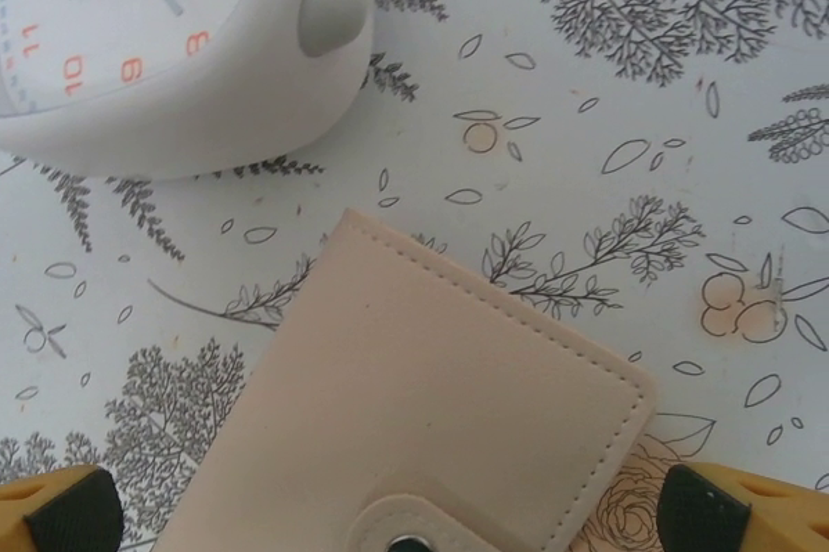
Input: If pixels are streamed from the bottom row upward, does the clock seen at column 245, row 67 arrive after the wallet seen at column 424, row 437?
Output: yes
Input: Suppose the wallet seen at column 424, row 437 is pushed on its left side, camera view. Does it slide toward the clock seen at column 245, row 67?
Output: no
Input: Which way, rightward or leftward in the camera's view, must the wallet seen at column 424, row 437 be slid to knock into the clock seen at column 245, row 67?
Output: leftward
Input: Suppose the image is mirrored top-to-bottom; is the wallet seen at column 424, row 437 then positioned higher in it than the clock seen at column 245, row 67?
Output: yes
